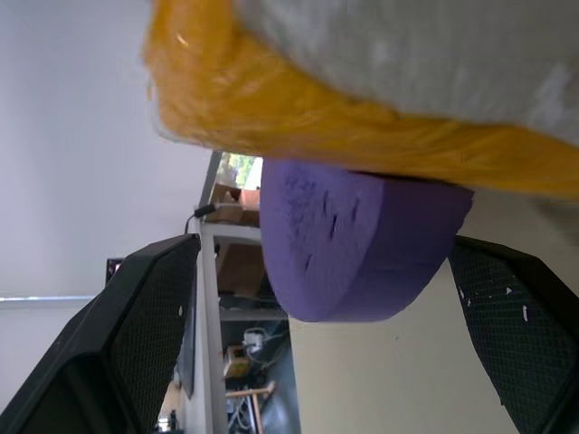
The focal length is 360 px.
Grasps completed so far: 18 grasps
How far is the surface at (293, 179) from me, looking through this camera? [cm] 12.4
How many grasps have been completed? 18 grasps have been completed so far.
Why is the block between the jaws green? The block between the jaws is purple, not green.
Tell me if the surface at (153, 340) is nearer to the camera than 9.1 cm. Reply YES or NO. YES
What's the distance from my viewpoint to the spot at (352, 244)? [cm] 8.0
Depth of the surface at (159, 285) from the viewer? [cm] 7.4
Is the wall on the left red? No, the wall on the left is white.
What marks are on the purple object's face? Short dark slits
